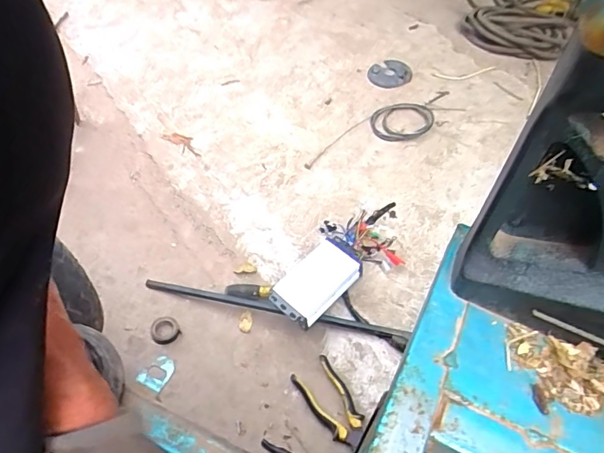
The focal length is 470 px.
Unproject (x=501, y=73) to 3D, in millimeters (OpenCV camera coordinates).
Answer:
(526, -402, 1225)

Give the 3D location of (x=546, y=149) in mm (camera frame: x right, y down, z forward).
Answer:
(91, -29, 173)

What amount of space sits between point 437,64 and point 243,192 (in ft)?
2.226

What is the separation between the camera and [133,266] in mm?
974

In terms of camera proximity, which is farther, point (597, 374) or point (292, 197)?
point (292, 197)

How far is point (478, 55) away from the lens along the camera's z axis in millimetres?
1348

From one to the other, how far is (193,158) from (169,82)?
0.319m

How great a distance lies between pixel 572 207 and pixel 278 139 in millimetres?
1005

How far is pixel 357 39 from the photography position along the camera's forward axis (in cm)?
139.5

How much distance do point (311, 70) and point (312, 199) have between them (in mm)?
464

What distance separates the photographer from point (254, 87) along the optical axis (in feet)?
4.205

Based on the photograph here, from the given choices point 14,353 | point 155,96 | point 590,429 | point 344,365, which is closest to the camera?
point 590,429

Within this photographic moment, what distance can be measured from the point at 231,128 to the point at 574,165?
1.102 m

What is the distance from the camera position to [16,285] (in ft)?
0.659

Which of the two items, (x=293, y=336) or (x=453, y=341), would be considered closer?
(x=453, y=341)

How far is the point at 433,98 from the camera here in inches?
47.14

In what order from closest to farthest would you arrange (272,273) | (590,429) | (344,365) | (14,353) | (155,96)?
(590,429)
(14,353)
(344,365)
(272,273)
(155,96)

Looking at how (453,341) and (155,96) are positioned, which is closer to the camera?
(453,341)

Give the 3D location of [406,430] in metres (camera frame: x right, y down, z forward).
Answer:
(0.041, 0.081, 0.183)

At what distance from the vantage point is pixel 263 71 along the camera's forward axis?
1313 millimetres

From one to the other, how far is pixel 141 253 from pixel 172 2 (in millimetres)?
1007

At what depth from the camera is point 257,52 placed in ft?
4.439

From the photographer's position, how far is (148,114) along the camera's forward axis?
4.259ft
